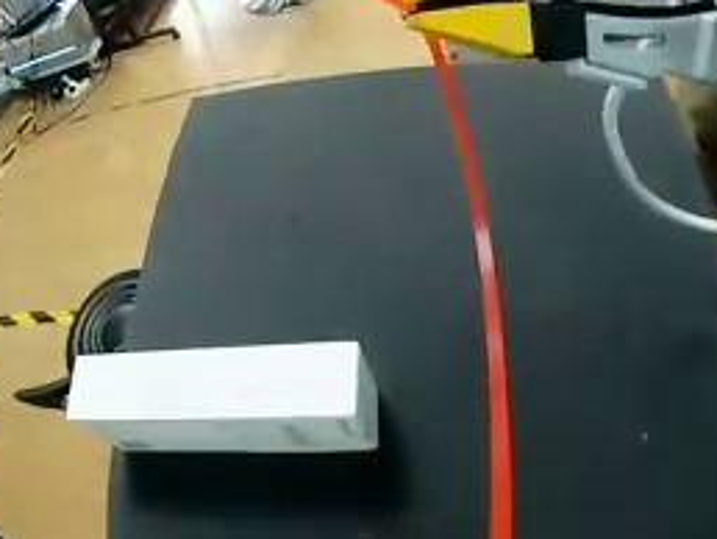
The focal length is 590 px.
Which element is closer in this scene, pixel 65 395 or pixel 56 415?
pixel 65 395

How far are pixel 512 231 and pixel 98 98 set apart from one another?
222.2 cm

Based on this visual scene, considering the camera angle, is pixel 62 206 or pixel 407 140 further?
pixel 62 206

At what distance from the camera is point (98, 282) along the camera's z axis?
1.739 metres

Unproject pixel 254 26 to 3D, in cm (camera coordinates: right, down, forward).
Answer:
(-48.2, -102.3, 232.8)

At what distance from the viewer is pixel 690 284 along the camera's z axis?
0.563m

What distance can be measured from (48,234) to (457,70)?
1684 millimetres

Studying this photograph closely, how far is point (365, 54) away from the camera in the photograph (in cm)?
208.3

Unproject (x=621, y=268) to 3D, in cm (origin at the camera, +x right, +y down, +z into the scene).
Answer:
(27.9, -0.6, 58.7)

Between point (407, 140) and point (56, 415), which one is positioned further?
point (56, 415)

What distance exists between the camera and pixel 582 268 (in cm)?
59.5

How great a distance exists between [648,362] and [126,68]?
248.1 cm

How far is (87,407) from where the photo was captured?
48.6cm

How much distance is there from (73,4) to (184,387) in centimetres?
244.0

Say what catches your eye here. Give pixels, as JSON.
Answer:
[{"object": "thin red tape", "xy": [490, 301]}]

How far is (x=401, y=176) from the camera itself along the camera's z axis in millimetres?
701

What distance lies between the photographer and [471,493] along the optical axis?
492 millimetres

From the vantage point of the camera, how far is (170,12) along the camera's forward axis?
2559 mm
